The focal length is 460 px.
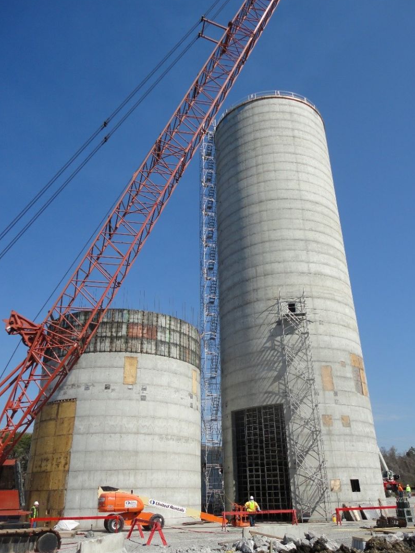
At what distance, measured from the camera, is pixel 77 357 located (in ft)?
110

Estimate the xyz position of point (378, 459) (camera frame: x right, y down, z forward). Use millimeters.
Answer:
(12849, 13797, 34511)

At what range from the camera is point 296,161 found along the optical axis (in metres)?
41.7

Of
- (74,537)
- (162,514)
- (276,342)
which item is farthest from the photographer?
(276,342)

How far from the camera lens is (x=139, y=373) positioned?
34.0 m

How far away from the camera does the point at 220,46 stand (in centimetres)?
4146

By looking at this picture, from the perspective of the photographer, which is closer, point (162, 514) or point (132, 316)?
point (162, 514)

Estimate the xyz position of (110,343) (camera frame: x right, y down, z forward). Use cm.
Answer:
(-727, 501, 3466)

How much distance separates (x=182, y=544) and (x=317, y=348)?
1951cm

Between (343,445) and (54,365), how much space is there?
864 inches

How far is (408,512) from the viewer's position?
22.7 m

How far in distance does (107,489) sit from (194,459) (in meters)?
10.5

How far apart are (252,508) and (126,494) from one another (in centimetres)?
721

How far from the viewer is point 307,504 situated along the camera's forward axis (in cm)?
3132

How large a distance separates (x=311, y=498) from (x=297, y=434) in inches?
167

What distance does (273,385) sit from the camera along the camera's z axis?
34.9 metres

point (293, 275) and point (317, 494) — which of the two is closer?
point (317, 494)

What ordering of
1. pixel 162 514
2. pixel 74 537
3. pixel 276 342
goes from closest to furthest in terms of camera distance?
pixel 74 537 < pixel 162 514 < pixel 276 342

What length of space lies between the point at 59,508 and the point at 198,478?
10.4m

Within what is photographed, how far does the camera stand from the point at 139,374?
3399 centimetres

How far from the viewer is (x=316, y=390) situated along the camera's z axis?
33790 mm

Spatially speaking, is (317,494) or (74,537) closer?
(74,537)

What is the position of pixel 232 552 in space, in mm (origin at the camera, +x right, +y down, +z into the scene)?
(901, 9793, 16315)
